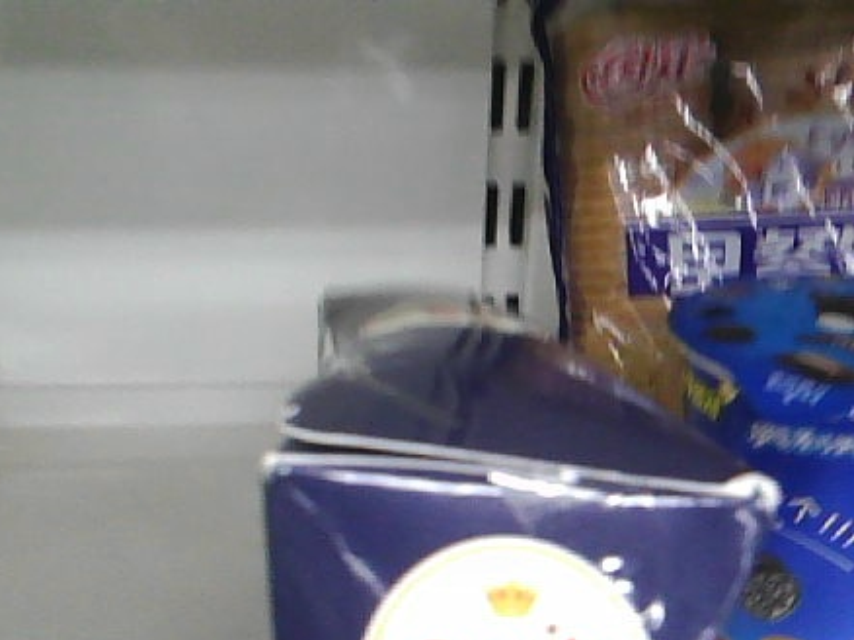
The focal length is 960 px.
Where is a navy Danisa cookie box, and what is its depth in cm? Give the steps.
Location: (513, 555)
Opposite edges: (275, 628), (714, 628)
Apparent span = 714 - 275 = 439 px
Physical span ≈ 3.3 cm
Distance from the camera = focal length × physical span / apparent span = 960 × 3.3 / 439 = 7.2 cm
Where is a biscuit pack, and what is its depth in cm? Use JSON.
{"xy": [734, 137], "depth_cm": 32.2}
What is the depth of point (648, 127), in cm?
32.2
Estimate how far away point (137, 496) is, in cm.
37.6
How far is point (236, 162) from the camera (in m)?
0.391
